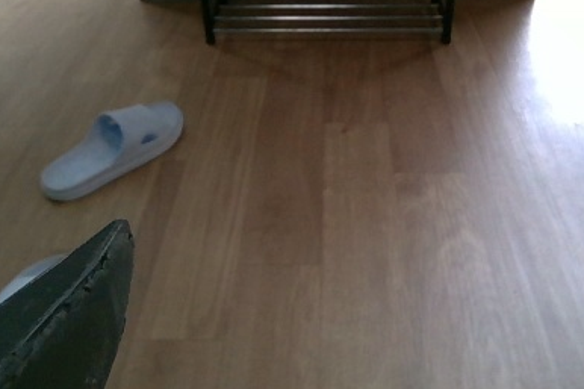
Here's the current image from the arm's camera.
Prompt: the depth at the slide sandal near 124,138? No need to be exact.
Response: Depth: 89 cm.

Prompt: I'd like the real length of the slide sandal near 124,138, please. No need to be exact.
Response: 23 cm or so.

